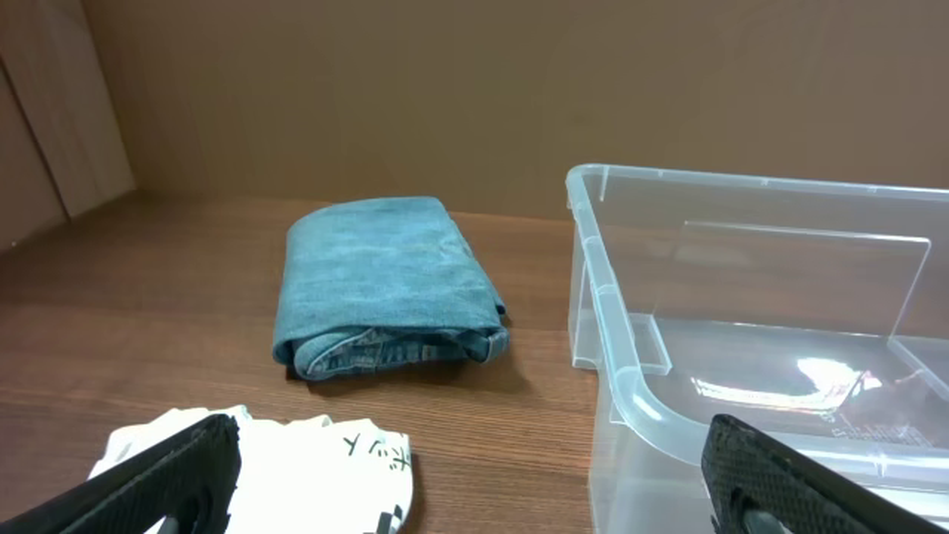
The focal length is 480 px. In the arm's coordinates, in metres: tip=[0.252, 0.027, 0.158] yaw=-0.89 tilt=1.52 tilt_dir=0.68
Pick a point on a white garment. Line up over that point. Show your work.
White garment: pixel (323, 481)
Where the gripper would land: below the image
Gap right in the image ~ -0.071 m
Gap up in the image ~ 0.092 m
Image right, in the arm's axes = (cos(yaw), sin(yaw)) = (cos(-0.89), sin(-0.89)) = (0.629, -0.777)
Image up, in the arm's axes = (-sin(yaw), cos(yaw)) = (0.777, 0.629)
Move = gap right * image right + gap up * image up = -0.071 * (0.629, -0.777) + 0.092 * (0.777, 0.629) = (0.027, 0.113) m
New position = tip + move = (0.252, 0.027) + (0.027, 0.113) = (0.279, 0.140) m
Distance to move = sqrt(0.027**2 + 0.113**2) = 0.116 m
Lined up to begin with (within 0.02 m)? 0.116 >= 0.02, so no
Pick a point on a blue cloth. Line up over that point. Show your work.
Blue cloth: pixel (390, 301)
Where the gripper would land: below the image
Gap right in the image ~ -0.058 m
Gap up in the image ~ 0.230 m
Image right, in the arm's axes = (cos(yaw), sin(yaw)) = (cos(-0.89), sin(-0.89)) = (0.629, -0.777)
Image up, in the arm's axes = (-sin(yaw), cos(yaw)) = (0.777, 0.629)
Move = gap right * image right + gap up * image up = -0.058 * (0.629, -0.777) + 0.230 * (0.777, 0.629) = (0.142, 0.190) m
New position = tip + move = (0.252, 0.027) + (0.142, 0.190) = (0.394, 0.217) m
Distance to move = sqrt(0.142**2 + 0.190**2) = 0.237 m
Lined up to begin with (within 0.02 m)? 0.237 >= 0.02, so no
